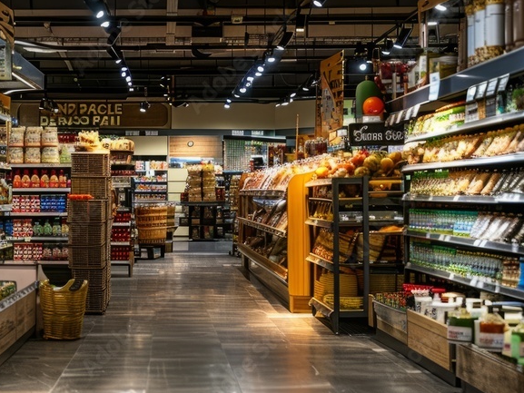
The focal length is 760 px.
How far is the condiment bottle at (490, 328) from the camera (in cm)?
476.6
